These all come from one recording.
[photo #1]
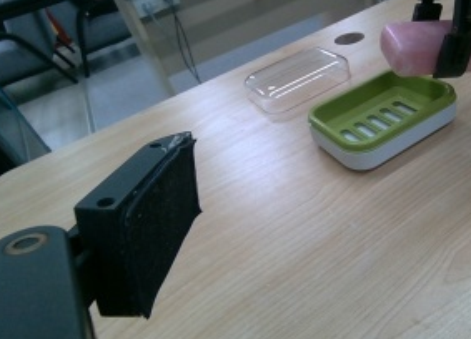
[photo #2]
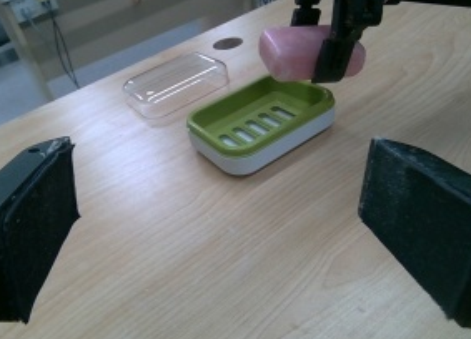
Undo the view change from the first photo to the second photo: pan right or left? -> left
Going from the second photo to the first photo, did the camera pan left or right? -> left
